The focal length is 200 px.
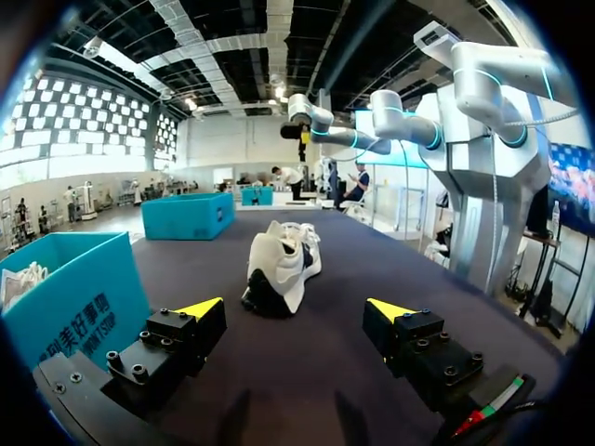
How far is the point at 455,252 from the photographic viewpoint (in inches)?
25.63

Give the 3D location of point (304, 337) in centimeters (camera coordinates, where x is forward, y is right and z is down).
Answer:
(22.9, 1.1, 14.4)

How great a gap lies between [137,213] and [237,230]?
6418 millimetres

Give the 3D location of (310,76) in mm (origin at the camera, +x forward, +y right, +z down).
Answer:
(5108, 461, -5009)

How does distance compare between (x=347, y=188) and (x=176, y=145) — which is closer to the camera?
(x=347, y=188)

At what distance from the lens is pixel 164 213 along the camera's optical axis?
58.0 centimetres

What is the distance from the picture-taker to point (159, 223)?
1.927 feet

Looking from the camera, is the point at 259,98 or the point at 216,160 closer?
the point at 259,98

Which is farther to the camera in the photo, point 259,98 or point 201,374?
point 259,98

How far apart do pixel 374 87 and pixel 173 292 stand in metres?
7.086

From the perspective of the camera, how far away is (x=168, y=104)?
529.7cm

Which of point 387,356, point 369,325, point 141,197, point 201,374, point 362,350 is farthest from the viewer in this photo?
point 141,197

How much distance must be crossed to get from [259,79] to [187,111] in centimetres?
359.1

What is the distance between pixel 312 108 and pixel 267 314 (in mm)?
802

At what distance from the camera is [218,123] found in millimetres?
6660

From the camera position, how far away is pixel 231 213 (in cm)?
88.2

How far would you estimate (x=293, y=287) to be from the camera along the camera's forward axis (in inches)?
11.54

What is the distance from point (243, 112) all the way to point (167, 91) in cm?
317.7

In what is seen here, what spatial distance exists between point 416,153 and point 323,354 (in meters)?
2.181

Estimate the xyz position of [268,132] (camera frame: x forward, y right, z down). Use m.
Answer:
(6.959, -1.084, -3.697)

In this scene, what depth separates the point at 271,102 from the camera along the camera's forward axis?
6216 millimetres

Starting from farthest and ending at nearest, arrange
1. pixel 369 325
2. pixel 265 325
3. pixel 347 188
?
pixel 347 188 → pixel 265 325 → pixel 369 325

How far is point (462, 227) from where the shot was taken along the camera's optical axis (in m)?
0.600
